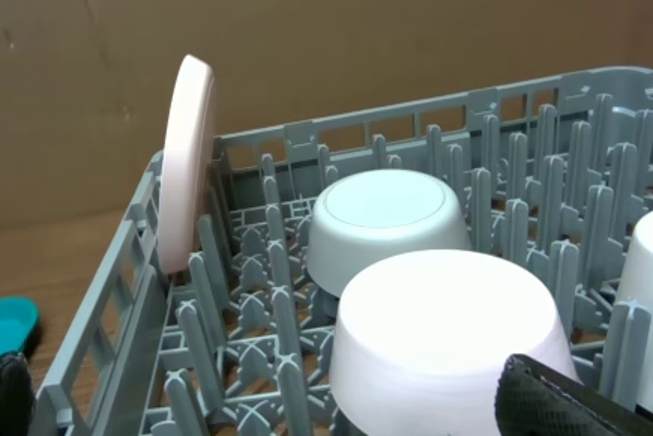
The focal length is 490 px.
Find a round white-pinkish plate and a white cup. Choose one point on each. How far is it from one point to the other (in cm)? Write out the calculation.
Round white-pinkish plate: at (188, 142), depth ≈ 33.3 cm
White cup: at (389, 209), depth ≈ 31.6 cm
Difference in the image plane ≈ 14.1 cm
Depth difference = 33.3 − 31.6 = 1.7 cm
Total distance = √(difference in the image plane² + depth difference²) = √(14.1² + 1.7²) = 14.2 cm
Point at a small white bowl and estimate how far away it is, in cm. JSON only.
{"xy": [445, 308], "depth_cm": 22.4}
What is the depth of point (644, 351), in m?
0.217
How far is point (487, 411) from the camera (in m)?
0.192
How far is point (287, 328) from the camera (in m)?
0.271
